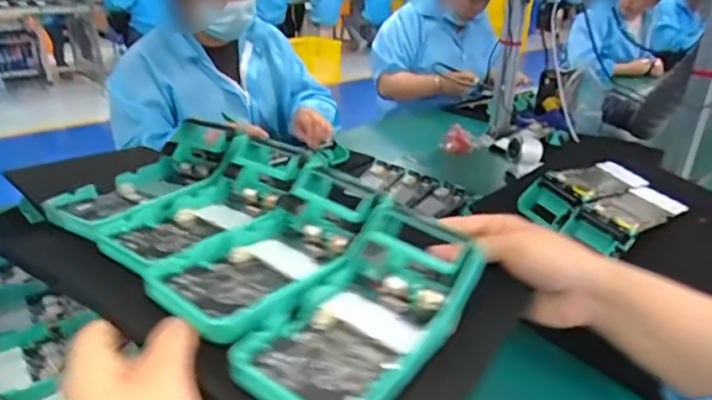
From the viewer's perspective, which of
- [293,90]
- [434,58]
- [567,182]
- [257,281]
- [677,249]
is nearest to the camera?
[257,281]

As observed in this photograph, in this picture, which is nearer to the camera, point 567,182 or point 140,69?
point 567,182

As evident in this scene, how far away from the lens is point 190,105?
1184 millimetres

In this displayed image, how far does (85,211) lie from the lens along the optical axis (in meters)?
0.424

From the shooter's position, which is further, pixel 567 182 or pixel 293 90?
pixel 293 90

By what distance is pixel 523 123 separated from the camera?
1.552 meters

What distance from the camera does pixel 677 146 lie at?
131.1 cm

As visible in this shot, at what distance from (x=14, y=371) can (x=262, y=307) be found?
267mm

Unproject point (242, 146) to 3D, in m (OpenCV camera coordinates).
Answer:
(-0.102, -0.048, 0.472)

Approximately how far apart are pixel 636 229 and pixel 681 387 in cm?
28.2

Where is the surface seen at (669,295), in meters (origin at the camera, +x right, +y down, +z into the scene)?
(0.224, 0.068, 0.375)

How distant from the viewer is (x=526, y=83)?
1741mm

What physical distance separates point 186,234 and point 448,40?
1513 mm

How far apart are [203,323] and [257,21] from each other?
1081mm

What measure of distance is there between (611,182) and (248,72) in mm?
866

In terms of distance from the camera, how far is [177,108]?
1.166 m

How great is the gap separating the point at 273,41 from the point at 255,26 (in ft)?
0.214

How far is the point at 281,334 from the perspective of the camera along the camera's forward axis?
30.2 centimetres

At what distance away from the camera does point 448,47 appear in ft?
5.662

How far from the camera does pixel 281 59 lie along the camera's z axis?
52.46 inches

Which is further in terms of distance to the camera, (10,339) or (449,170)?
(449,170)

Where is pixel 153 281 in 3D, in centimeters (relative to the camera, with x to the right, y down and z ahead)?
(-12.2, 4.9, 31.4)

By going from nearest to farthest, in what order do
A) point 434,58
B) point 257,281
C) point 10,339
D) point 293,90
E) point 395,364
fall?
point 395,364 → point 257,281 → point 10,339 → point 293,90 → point 434,58
